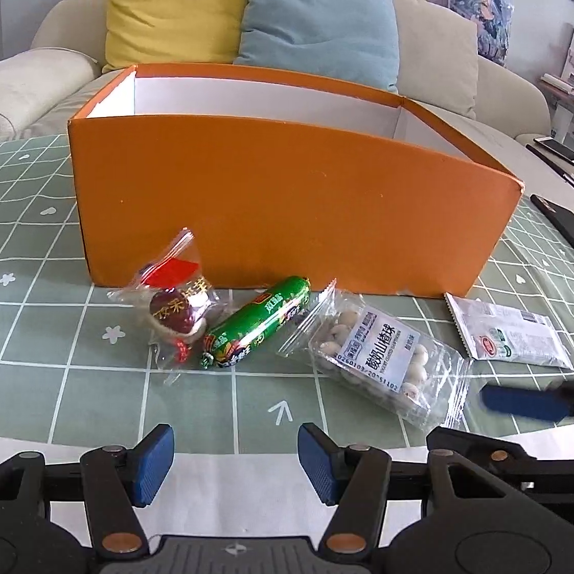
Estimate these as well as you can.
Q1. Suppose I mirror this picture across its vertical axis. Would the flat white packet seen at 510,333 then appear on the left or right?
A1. left

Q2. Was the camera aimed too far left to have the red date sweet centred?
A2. no

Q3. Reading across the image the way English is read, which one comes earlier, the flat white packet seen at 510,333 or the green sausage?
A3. the green sausage

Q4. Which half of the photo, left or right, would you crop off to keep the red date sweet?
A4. right

